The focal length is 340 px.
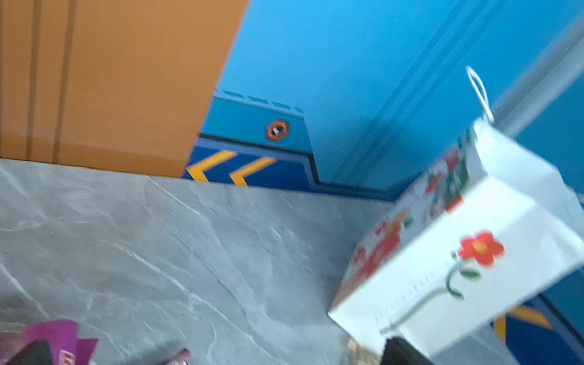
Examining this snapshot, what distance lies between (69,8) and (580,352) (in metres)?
0.909

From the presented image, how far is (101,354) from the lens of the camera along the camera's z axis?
32.0cm

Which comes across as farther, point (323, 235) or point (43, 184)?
point (323, 235)

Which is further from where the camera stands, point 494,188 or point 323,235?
point 323,235

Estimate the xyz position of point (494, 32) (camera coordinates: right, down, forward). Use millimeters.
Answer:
(323, -235, 641)

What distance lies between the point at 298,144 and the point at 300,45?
0.184 metres

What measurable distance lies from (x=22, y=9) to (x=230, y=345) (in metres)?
0.430

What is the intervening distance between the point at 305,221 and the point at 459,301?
0.855 feet

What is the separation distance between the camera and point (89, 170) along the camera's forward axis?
0.458 m

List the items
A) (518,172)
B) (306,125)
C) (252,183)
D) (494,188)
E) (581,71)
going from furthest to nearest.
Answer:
(581,71), (252,183), (306,125), (518,172), (494,188)

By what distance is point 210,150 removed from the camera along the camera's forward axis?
1.851 ft

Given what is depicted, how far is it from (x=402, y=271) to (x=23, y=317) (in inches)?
16.77

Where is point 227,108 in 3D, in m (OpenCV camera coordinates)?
(-0.104, -0.109, 0.521)

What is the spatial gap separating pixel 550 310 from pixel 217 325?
617 mm

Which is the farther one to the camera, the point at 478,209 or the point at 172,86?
the point at 172,86

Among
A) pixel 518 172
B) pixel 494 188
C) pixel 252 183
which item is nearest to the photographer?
pixel 494 188

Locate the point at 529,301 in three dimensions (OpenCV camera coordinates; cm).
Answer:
(42.0, 20.0, 75.1)

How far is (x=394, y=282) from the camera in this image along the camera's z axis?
0.471 meters

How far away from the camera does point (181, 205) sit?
20.07 inches

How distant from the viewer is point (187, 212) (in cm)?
50.8

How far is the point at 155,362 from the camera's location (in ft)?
1.132

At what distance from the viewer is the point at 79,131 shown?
438mm

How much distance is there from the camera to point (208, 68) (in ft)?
1.511
